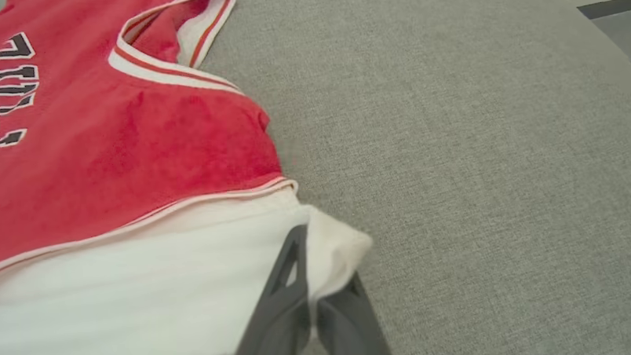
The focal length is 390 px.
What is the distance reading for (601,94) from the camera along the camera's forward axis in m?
0.242

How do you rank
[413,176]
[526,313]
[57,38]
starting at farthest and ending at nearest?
[57,38]
[413,176]
[526,313]

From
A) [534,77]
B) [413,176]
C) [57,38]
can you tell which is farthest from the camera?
[57,38]

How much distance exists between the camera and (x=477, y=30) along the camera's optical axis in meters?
0.280

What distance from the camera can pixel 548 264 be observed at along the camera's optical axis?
7.05 inches

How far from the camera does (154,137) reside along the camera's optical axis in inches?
8.44

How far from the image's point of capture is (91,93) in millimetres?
240

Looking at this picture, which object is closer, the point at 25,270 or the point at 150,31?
the point at 25,270

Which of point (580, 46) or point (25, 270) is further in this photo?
point (580, 46)

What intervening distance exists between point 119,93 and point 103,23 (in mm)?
89

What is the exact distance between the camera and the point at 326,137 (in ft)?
0.732

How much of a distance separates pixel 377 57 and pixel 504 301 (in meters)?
0.170

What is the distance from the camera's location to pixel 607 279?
0.572 ft

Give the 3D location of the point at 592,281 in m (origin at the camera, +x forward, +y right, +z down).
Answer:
(0.174, 0.134, 0.050)

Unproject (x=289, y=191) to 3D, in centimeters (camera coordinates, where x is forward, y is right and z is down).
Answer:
(19.6, -1.3, 0.7)

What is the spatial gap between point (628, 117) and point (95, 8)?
373 millimetres

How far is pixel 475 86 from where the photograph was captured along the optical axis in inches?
9.64

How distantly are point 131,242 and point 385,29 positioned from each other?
21.5 centimetres

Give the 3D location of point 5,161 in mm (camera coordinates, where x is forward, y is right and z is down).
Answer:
(218, -173, -9)

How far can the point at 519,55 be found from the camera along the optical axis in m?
0.263

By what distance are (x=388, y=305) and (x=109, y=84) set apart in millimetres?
208

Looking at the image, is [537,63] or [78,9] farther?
[78,9]

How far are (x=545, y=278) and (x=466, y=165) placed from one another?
0.230 feet
